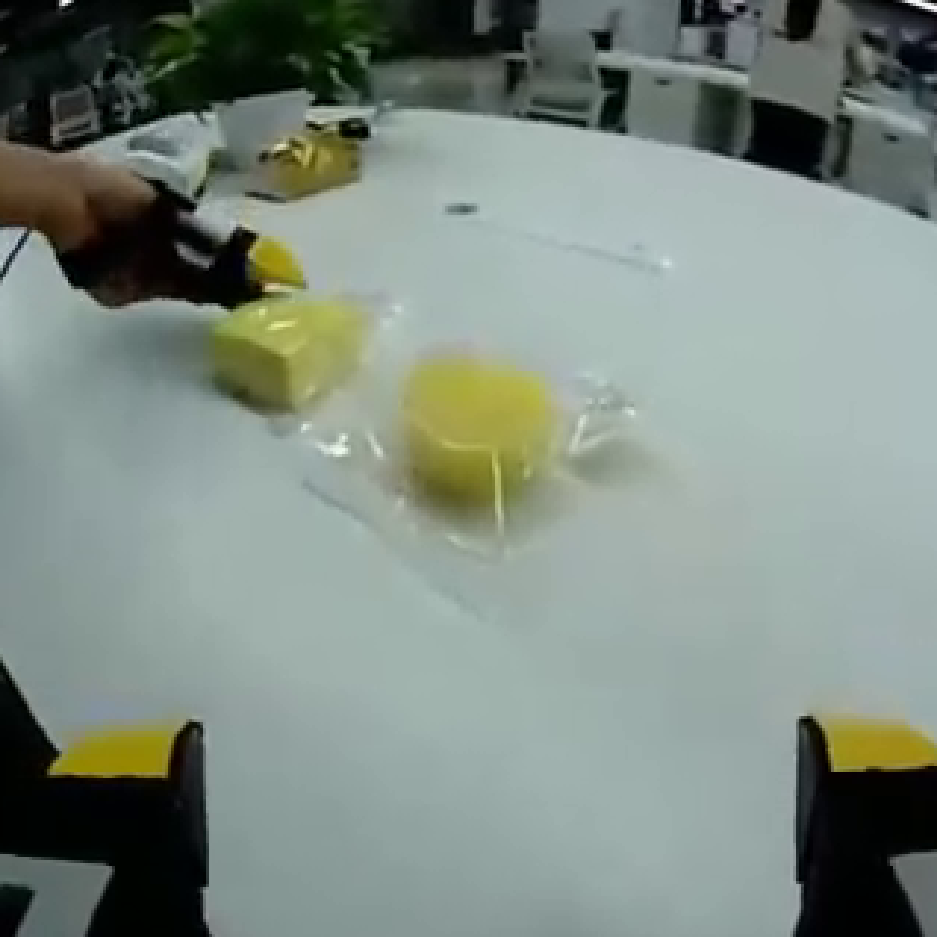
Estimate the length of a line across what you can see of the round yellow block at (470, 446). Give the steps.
Physical size: about 7.9 cm
Edges: (451, 505), (499, 362)
Apparent size = sqrt((499 - 451)^2 + (505 - 362)^2) = 151 px
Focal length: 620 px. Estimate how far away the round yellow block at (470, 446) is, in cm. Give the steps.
Depth = focal length * physical size / apparent size = 620 * 7.9 / 151 = 32.4 cm
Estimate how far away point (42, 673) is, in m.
0.219
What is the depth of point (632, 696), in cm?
22.7
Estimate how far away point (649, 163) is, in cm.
87.0
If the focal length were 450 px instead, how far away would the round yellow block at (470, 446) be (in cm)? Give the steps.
Depth = focal length * physical size / apparent size = 450 * 7.9 / 151 = 23.5 cm
